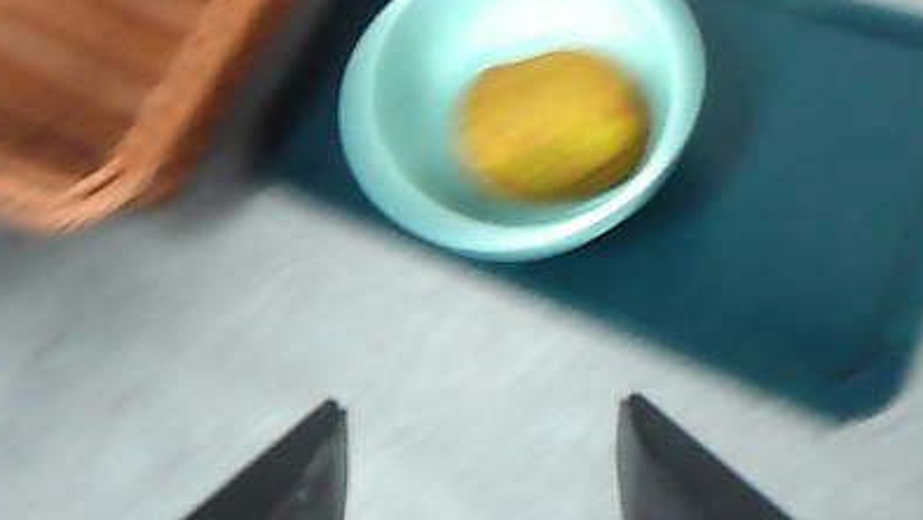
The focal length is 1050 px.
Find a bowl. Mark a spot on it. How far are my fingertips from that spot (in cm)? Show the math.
Where the fingertips would meet: pixel (486, 433), depth ≈ 12.3 cm
Bowl: pixel (507, 5), depth ≈ 40.9 cm
Ahead = object depth - fingertip depth = 40.9 - 12.3 = 28.6 cm
Right of the fingertips ≈ 1.0 cm
Down from the fingertips ≈ -9.7 cm
Total distance = √(ahead² + right² + down²) = √(28.6² + 1.0² + (-9.7)²) = 30.2 cm
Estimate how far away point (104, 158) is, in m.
0.44
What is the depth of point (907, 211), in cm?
37.5
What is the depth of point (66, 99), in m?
0.47
